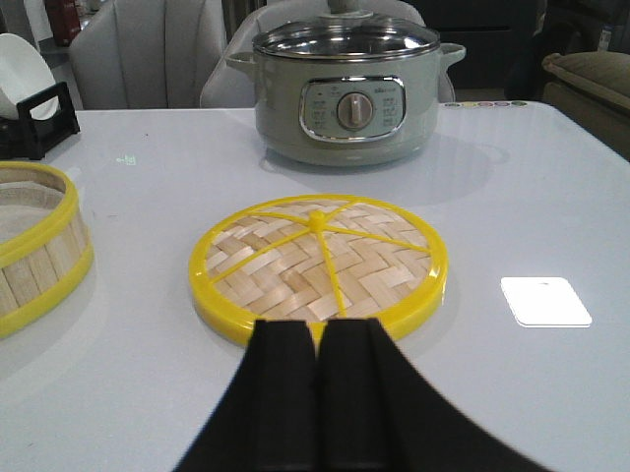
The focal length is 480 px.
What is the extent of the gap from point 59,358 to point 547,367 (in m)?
0.34

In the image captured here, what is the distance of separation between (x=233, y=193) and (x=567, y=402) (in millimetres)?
397

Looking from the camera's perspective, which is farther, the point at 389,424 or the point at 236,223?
the point at 236,223

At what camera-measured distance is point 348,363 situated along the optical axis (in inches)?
3.86

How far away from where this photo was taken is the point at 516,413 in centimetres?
29.6

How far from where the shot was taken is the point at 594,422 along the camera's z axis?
289mm

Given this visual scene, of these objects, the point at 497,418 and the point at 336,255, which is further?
the point at 336,255

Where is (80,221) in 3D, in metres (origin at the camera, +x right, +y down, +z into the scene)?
(-0.208, -0.003, 0.438)

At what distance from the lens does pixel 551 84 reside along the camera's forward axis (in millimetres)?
1597

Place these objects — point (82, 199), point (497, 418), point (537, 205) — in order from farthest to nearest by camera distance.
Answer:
point (82, 199) → point (537, 205) → point (497, 418)

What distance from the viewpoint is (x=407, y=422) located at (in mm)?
75

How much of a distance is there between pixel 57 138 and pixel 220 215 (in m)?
0.37

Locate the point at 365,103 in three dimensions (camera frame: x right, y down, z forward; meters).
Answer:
(0.060, -0.135, 0.542)

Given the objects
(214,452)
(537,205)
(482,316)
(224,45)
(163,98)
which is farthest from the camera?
(163,98)

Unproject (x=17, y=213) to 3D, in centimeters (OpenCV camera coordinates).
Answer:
(-28.6, -1.1, 47.6)

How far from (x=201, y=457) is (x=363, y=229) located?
0.36 metres

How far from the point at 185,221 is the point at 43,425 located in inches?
9.97

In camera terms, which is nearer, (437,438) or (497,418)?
(437,438)

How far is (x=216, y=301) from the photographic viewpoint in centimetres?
36.6

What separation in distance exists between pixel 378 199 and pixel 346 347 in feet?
1.48

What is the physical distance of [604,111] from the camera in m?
1.31

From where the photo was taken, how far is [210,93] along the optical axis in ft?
3.02

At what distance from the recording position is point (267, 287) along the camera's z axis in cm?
36.7
